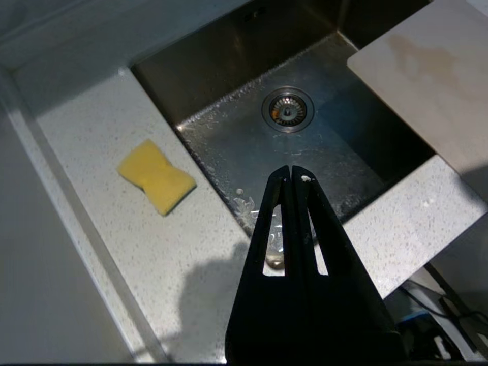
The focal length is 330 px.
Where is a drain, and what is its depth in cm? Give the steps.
Pixel: (287, 105)
Opposite edges: (262, 110), (313, 110)
Span in the image = 313 - 262 = 51 px
Physical span: about 11.4 cm
Depth = focal length * physical span / span in the image = 330 * 11.4 / 51 = 73.8 cm
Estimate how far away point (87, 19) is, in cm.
53.0
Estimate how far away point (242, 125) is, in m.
0.735
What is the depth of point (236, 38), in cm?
63.1
